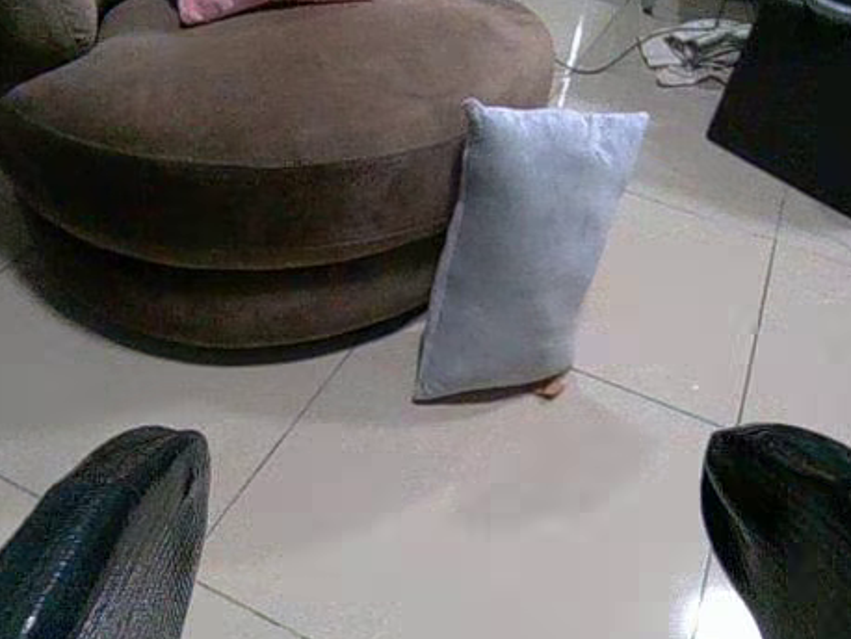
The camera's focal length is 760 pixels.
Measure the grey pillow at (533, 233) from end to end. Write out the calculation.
Actual span ≈ 36.8 cm
Edges: (506, 385), (556, 109)
Apparent span = √((556 − 506)² + (385 − 109)²) = 280 px
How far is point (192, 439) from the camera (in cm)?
9.7
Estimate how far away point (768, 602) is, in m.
0.089
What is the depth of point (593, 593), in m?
0.894
